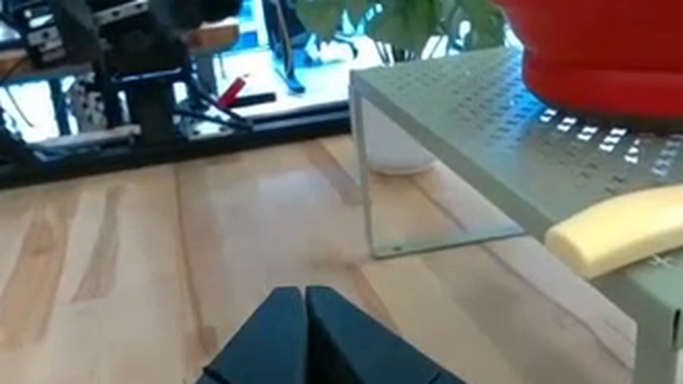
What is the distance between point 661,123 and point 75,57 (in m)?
0.442

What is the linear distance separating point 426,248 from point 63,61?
1.097ft

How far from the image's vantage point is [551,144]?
0.970 ft

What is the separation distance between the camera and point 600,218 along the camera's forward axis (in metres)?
0.197

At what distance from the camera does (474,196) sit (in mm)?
589

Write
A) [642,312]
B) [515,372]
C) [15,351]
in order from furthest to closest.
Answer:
[15,351]
[515,372]
[642,312]

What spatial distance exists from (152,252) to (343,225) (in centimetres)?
15.6

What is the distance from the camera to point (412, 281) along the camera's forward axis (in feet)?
1.520

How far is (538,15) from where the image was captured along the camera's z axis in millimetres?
279

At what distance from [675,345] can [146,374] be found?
11.36 inches

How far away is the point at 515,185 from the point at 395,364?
19.1cm

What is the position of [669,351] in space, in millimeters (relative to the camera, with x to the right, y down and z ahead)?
(83, 41, 183)

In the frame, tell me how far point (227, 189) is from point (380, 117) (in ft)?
0.525

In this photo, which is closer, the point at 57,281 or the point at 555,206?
the point at 555,206

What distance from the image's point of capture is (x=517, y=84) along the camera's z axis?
0.384 m

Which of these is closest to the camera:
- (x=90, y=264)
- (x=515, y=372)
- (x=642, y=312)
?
(x=642, y=312)

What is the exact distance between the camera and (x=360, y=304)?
0.441m

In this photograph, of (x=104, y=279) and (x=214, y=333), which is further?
(x=104, y=279)

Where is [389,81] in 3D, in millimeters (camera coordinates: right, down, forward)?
(27, -66, 419)

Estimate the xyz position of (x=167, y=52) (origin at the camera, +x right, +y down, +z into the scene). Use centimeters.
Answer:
(-14.8, -11.8, 56.2)

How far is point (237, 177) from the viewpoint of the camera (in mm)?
675

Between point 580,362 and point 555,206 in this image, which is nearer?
point 555,206

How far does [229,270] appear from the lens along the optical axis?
49.4 cm
